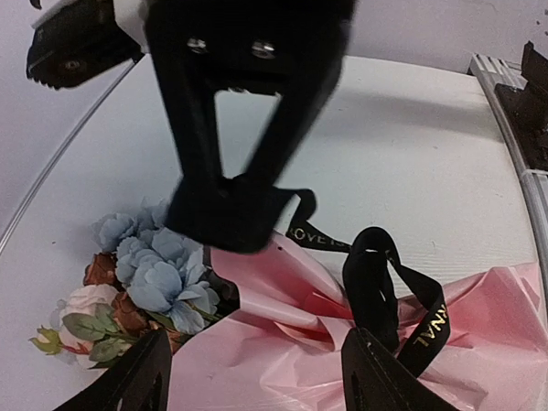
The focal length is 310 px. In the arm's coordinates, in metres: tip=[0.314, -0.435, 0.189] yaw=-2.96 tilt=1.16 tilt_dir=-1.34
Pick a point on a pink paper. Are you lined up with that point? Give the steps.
Pink paper: at (271, 356)
Going straight down, the gripper lands at: (278, 375)
Offset right in the picture ≈ -0.004 m
Offset up in the picture ≈ 0.013 m
Picture right, in the arm's axes = (cos(yaw), sin(yaw)) = (cos(-2.96), sin(-2.96)) = (-0.984, -0.181)
Picture up, in the arm's axes = (-sin(yaw), cos(yaw)) = (0.181, -0.984)
Move = offset right × picture right + offset up × picture up = -0.004 × (-0.984, -0.181) + 0.013 × (0.181, -0.984) = (0.006, -0.012) m
Target = tip + move = (0.314, -0.435) + (0.006, -0.012) = (0.320, -0.447) m
Distance to move = √(0.006² + (-0.012)²) = 0.013 m
Lined up (within 0.02 m)? 0.013 < 0.02, so yes
